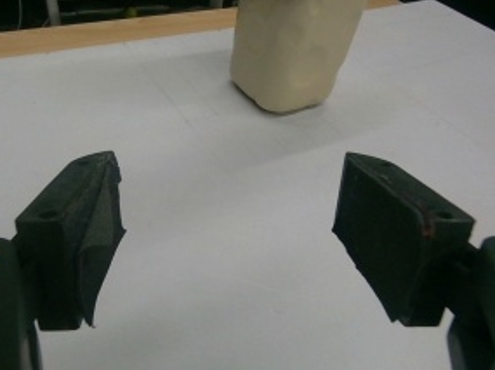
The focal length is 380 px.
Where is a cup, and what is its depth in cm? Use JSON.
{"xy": [292, 47], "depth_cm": 28.7}
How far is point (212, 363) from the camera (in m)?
0.19
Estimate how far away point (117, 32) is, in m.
0.46
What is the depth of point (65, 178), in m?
0.09
